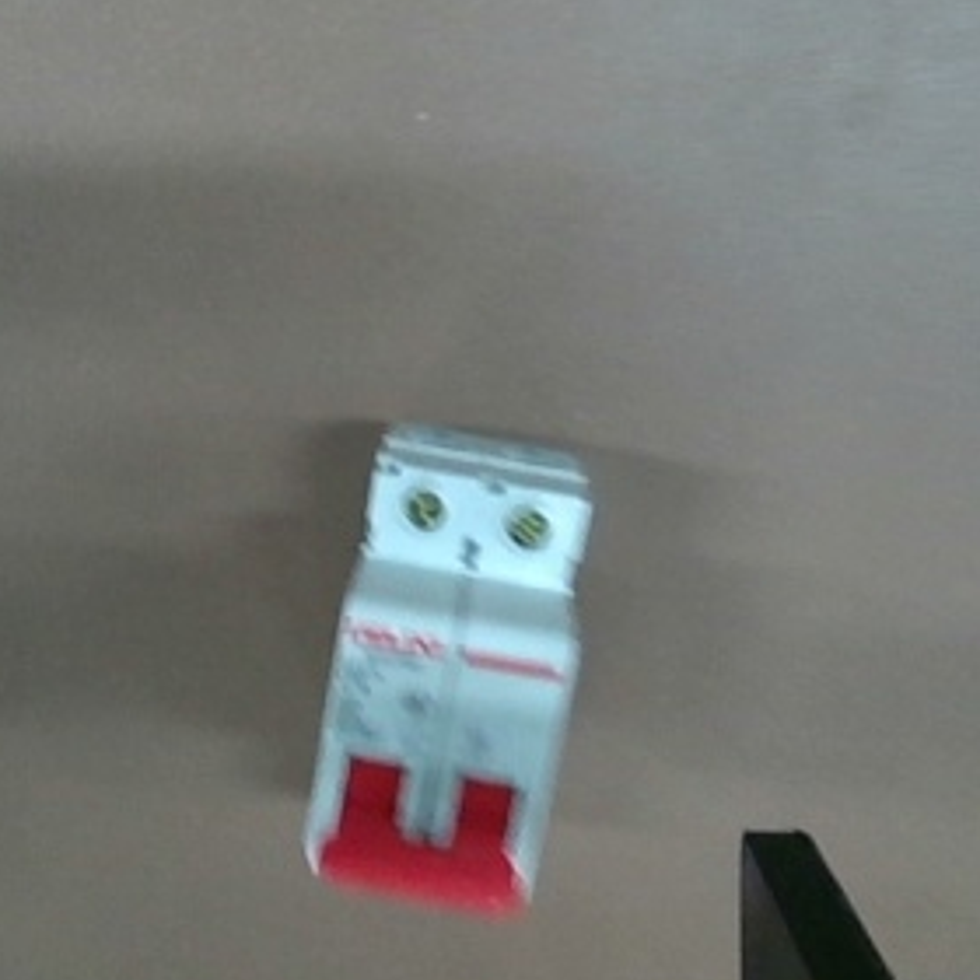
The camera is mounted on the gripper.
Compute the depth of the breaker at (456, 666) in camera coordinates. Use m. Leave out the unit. 0.212
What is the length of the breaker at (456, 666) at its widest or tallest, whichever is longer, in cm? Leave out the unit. 8.5
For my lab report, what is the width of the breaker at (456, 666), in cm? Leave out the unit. 3.8
